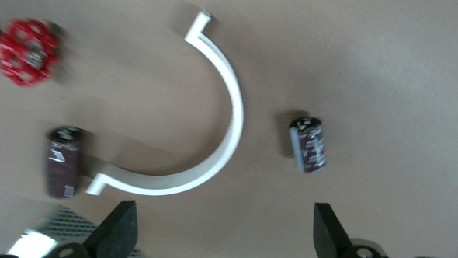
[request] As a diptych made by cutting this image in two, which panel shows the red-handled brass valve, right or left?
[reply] left
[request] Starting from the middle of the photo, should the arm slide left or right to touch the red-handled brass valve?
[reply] left
